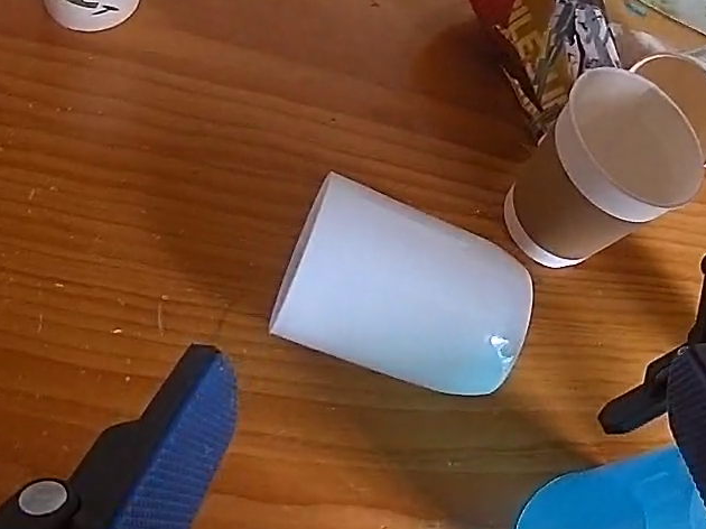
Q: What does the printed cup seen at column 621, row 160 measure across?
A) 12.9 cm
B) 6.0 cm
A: B) 6.0 cm
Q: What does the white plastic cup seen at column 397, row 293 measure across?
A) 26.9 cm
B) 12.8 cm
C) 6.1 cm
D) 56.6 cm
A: C) 6.1 cm
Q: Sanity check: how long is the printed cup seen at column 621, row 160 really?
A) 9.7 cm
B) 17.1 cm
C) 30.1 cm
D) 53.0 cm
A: A) 9.7 cm
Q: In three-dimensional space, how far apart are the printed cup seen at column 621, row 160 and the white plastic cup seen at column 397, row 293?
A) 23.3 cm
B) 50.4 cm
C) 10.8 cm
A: C) 10.8 cm
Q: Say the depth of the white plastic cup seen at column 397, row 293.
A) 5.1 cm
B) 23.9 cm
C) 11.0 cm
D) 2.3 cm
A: B) 23.9 cm
